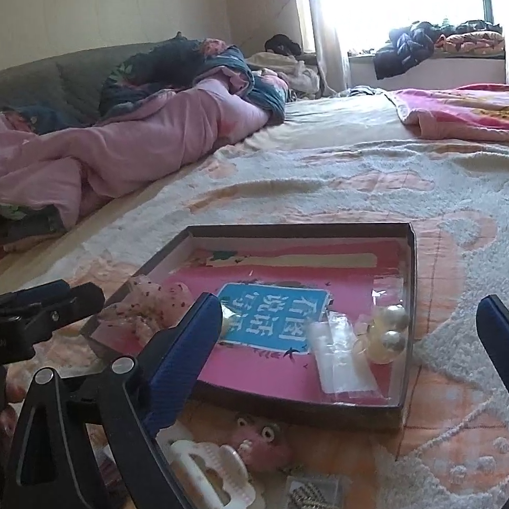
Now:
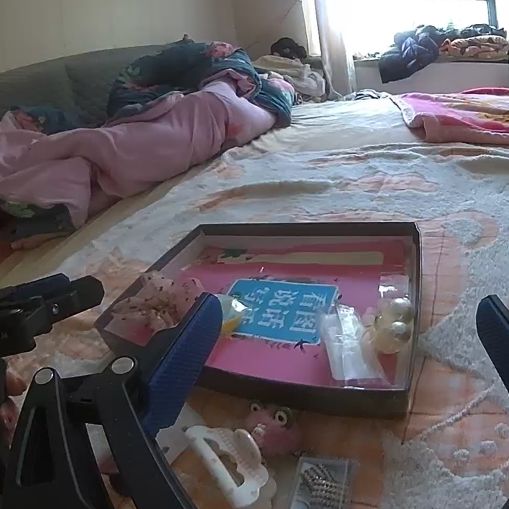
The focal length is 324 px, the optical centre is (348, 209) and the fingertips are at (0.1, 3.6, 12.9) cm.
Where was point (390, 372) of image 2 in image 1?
[383, 383]
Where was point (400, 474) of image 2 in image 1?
[393, 492]
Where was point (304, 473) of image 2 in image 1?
[292, 492]
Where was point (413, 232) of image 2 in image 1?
[408, 233]
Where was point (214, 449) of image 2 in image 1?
[200, 466]
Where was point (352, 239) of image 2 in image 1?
[344, 241]
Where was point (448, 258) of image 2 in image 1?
[444, 259]
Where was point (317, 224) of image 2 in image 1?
[308, 224]
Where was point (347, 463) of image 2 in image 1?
[338, 481]
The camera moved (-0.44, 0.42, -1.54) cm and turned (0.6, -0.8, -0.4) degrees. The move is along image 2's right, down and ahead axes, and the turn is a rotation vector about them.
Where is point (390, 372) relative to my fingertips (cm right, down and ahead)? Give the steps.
Same point in image 1: (383, 383)
Lens distortion: too large to triangulate
Depth by eye ≈ 21.7 cm
Right of the camera ≈ 3.1 cm
Down from the camera ≈ 12.0 cm
Offset = (right, down, depth) - fingertips = (3.1, 12.0, 21.7) - (0.1, 3.6, 12.9) = (3.0, 8.4, 8.8) cm
Between the fingers? no
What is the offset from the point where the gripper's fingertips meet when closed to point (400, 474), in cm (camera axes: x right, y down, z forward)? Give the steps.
Same point in image 1: (393, 492)
Lens distortion: too large to triangulate
Depth by eye ≈ 14.5 cm
Right of the camera ≈ 3.1 cm
Down from the camera ≈ 16.0 cm
Offset = (right, down, depth) - fingertips = (3.1, 16.0, 14.5) - (0.1, 3.6, 12.9) = (3.0, 12.4, 1.6) cm
Between the fingers? no
